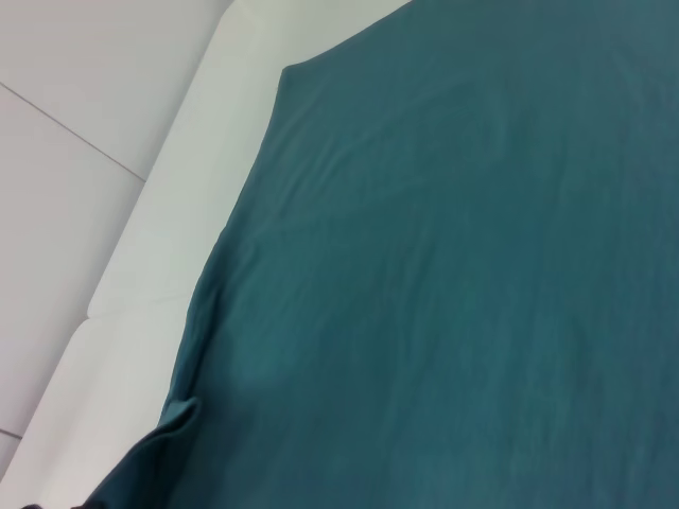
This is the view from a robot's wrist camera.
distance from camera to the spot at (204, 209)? 0.740 m
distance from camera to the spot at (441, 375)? 0.377 m
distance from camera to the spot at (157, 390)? 0.599 m
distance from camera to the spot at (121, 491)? 0.482 m
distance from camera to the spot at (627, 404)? 0.295 m
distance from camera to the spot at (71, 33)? 0.902 m
